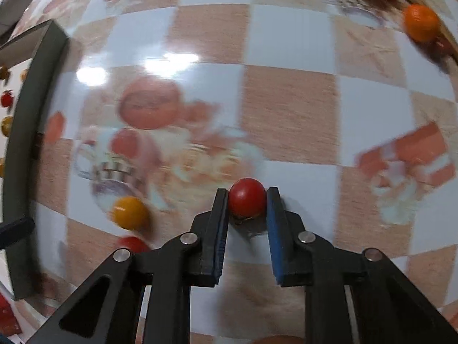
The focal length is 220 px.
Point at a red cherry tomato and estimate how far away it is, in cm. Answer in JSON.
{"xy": [247, 197], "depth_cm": 11.2}
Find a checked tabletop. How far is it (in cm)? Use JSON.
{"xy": [287, 110], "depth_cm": 14.0}
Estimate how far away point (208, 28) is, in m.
0.16
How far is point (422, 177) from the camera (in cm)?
12.4
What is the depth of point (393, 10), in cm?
16.0
